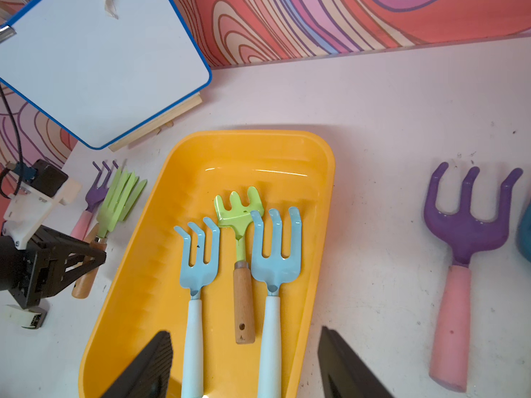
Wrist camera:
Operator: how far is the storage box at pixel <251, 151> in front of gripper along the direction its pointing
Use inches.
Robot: Roughly 11.9 in.
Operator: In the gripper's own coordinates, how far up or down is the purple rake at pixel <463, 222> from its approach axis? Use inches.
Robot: 1.7 in down.
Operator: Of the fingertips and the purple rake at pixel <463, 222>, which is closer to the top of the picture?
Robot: The purple rake at pixel <463, 222>.
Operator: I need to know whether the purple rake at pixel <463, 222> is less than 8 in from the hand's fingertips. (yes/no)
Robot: No.
